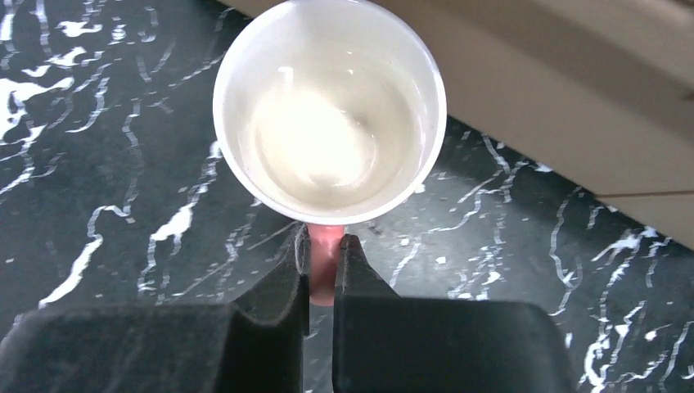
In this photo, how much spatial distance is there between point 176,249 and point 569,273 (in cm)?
25.6

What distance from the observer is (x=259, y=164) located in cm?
13.5

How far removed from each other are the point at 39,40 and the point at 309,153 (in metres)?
0.201

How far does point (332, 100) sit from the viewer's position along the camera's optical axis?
147mm

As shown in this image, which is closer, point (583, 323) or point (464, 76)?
point (464, 76)

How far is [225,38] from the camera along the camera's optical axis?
0.225 m

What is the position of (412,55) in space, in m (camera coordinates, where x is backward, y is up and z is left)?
(-0.120, 0.049, -0.022)

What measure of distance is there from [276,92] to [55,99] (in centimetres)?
17.2

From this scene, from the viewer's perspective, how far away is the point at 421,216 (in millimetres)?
230

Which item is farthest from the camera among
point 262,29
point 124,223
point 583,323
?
point 583,323

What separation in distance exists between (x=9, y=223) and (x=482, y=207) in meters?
0.293

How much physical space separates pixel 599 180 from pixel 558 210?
0.123ft

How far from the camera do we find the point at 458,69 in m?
0.164

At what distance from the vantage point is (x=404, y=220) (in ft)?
0.752

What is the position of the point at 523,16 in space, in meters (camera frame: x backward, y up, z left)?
(-0.112, 0.059, -0.056)

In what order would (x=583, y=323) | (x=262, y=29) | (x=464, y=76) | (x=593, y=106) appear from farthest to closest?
1. (x=583, y=323)
2. (x=464, y=76)
3. (x=593, y=106)
4. (x=262, y=29)

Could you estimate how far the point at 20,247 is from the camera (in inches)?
8.31

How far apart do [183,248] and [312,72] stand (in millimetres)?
142

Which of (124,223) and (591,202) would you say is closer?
(124,223)

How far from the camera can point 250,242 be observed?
221 mm

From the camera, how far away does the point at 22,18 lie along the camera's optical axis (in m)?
0.215

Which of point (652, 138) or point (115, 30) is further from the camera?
point (115, 30)

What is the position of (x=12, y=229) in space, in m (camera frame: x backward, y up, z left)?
(-0.211, -0.018, 0.201)
